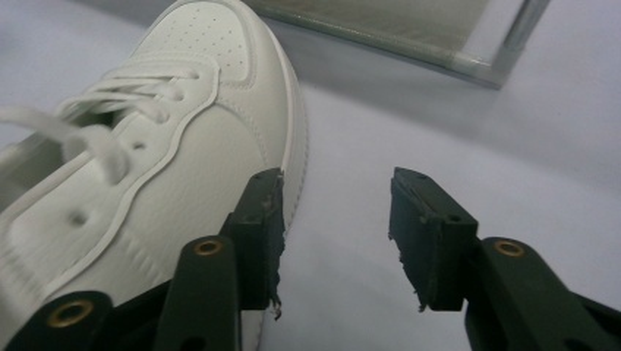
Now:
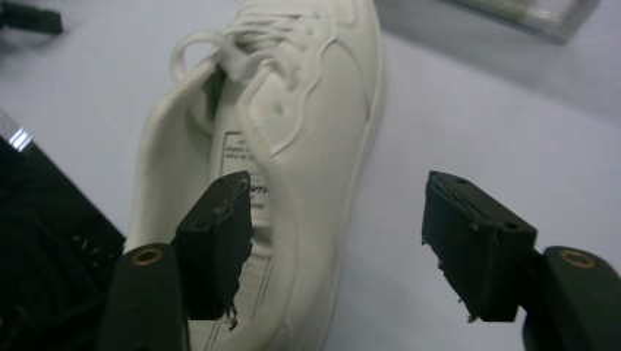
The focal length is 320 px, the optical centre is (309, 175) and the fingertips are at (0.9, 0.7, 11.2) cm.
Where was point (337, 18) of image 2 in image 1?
[223, 76]
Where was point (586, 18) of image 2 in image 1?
[515, 61]
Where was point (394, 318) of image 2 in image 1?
out of view
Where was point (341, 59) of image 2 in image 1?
[225, 124]
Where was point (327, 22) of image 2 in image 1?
[208, 82]
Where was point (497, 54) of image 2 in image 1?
[428, 103]
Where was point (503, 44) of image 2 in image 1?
[433, 92]
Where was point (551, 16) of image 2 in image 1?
[480, 61]
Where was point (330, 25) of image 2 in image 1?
[211, 86]
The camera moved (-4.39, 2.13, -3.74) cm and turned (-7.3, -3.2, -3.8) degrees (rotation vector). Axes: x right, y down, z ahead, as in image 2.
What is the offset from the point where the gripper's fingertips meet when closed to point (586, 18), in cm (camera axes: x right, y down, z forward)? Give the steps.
Same point in image 1: (515, 61)
Lens distortion: small
With the camera's turn undone = (515, 61) rotated by (7.3, 3.2, 3.8) degrees = (563, 23)
Shift in x = 563 − 586 = -23 px
Pixels from centre = 563 − 309 = 254 px
Depth = (focal length × move right − pixels from centre × move ahead) ÷ shift = (320 × (-4.39) − 254 × (-3.74)) ÷ (-23) = (-1404.8 − (-949.96)) ÷ (-23) = -454.84 ÷ (-23) = 19.8 cm
Right of the camera ≈ 17.3 cm
Down from the camera ≈ -9.8 cm
From the fingertips = (right, down, depth) − fingertips = (17.3, -9.8, 19.8) − (0.9, 0.7, 11.2) = (16.4, -10.5, 8.6) cm
Between the fingers? no
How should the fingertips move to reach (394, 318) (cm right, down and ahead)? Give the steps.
Same point in image 1: out of view, so can't triangulate
Estimated depth ≈ 17.6 cm
Right of the camera = (x − centre x) × depth ÷ focal length = (394 − 309) × 17.6 ÷ 320 = 4.7 cm
Down from the camera = (y − centre y) × depth ÷ focal length = (318 − 175) × 17.6 ÷ 320 = 7.9 cm
From the fingertips = (right, down, depth) − fingertips = (4.7, 7.9, 17.6) − (0.9, 0.7, 11.2) = (3.8, 7.2, 6.4) cm
Between the fingers? no
